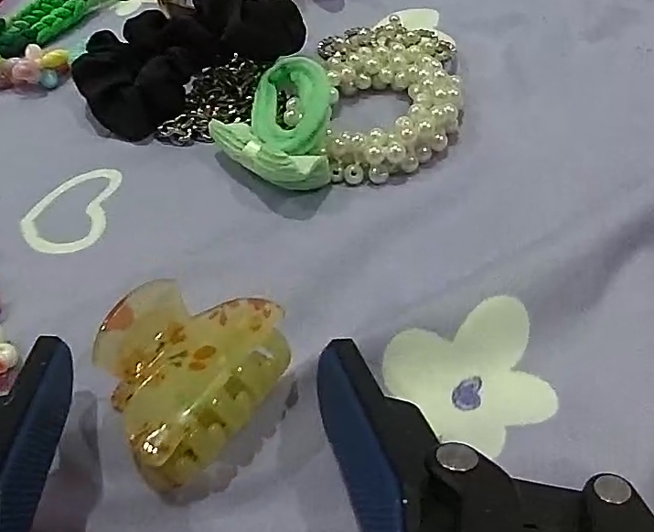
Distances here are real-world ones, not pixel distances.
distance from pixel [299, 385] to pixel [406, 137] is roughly 3.0 inches
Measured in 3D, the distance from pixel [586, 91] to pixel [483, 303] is 4.1 inches.
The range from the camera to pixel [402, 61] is 7.2 inches.
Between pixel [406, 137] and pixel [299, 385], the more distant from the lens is pixel [406, 137].
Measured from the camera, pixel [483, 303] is 4.8 inches away.
